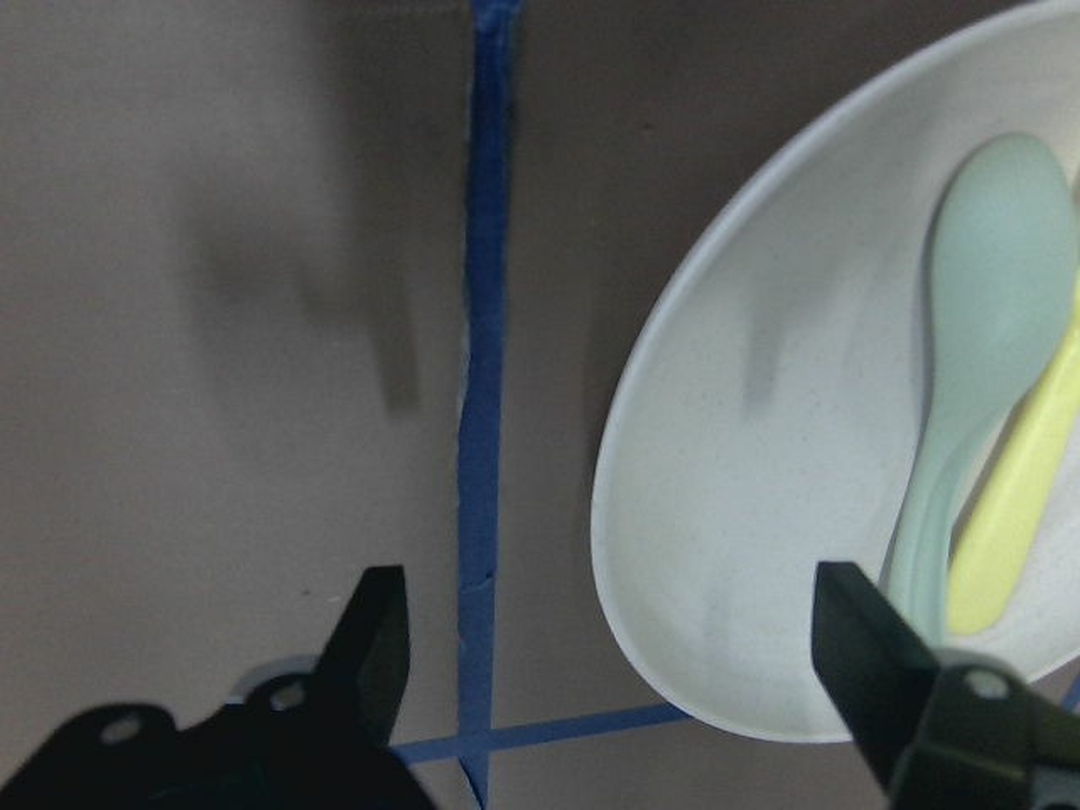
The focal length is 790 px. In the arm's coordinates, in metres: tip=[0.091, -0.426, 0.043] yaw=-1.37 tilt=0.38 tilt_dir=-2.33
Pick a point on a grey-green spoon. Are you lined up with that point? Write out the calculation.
Grey-green spoon: at (1003, 248)
Where the gripper would land: (593, 551)
Error right in the picture: about 0.097 m
Error up in the picture: about 0.053 m
Picture right, in the arm's axes = (cos(yaw), sin(yaw)) = (cos(-1.37), sin(-1.37)) = (0.199, -0.980)
Picture up, in the arm's axes = (-sin(yaw), cos(yaw)) = (0.980, 0.199)
Move = error right * picture right + error up * picture up = 0.097 * (0.199, -0.980) + 0.053 * (0.980, 0.199) = (0.071, -0.085) m
Goal = tip + move = (0.091, -0.426) + (0.071, -0.085) = (0.162, -0.511) m
Length of the move = sqrt(0.071^2 + (-0.085)^2) = 0.111 m
Lined up (within 0.02 m)? 0.111 >= 0.02, so no
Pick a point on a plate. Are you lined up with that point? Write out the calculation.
Plate: at (766, 414)
Where the gripper would land: (593, 551)
Error right in the picture: about 0.054 m
Error up in the picture: about 0.008 m
Picture right, in the arm's axes = (cos(yaw), sin(yaw)) = (cos(-1.37), sin(-1.37)) = (0.199, -0.980)
Picture up, in the arm's axes = (-sin(yaw), cos(yaw)) = (0.980, 0.199)
Move = error right * picture right + error up * picture up = 0.054 * (0.199, -0.980) + 0.008 * (0.980, 0.199) = (0.019, -0.051) m
Goal = tip + move = (0.091, -0.426) + (0.019, -0.051) = (0.110, -0.477) m
Length of the move = sqrt(0.019^2 + (-0.051)^2) = 0.054 m
Lined up (within 0.02 m)? 0.054 >= 0.02, so no
